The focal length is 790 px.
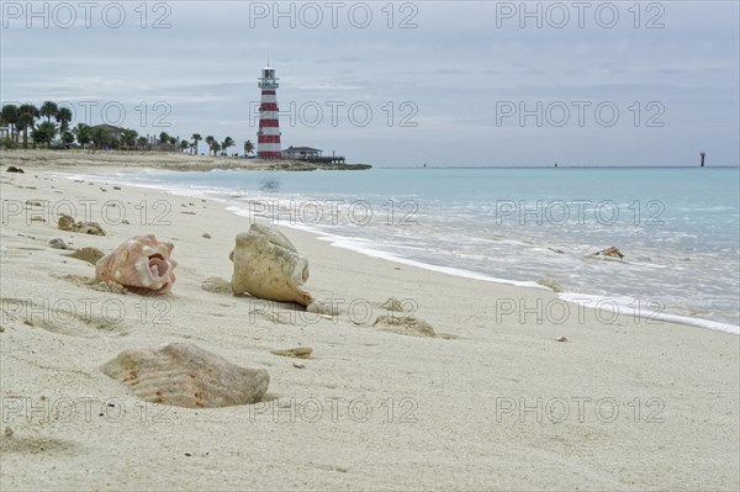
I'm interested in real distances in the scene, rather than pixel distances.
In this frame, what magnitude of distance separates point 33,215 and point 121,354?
22.5ft

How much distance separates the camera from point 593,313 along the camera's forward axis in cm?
680

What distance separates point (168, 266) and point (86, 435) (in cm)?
272

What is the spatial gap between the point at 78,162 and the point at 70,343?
5533 cm

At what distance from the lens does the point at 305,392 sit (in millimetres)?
3453

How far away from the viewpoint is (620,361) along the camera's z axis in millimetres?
4918

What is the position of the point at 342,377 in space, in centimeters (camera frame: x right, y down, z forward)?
(-13, 63, 377)

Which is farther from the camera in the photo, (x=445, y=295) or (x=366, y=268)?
(x=366, y=268)

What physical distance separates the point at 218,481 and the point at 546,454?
4.46 ft

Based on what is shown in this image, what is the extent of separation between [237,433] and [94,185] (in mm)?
21107

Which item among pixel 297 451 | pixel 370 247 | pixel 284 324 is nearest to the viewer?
pixel 297 451

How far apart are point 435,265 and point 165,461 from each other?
737cm

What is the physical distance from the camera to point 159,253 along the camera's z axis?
531 centimetres

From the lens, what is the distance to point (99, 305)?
450cm

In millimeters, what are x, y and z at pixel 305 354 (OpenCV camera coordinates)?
(-335, 562, 4078)

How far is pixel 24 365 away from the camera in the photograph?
3184 millimetres

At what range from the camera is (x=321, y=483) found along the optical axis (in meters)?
2.48

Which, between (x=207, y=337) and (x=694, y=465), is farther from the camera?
(x=207, y=337)

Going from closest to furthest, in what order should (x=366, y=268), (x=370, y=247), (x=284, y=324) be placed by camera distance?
(x=284, y=324) → (x=366, y=268) → (x=370, y=247)

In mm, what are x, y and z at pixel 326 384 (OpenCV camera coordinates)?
(-202, 636, 3627)

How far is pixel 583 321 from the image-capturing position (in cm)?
639

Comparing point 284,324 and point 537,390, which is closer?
point 537,390

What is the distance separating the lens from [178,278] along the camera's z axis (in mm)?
6047
